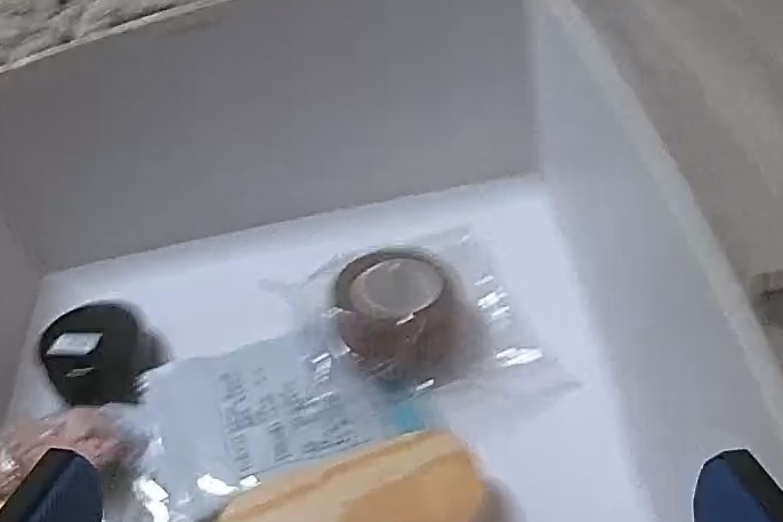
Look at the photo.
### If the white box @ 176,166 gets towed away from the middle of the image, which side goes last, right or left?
Right

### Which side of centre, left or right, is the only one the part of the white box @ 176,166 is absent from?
Right

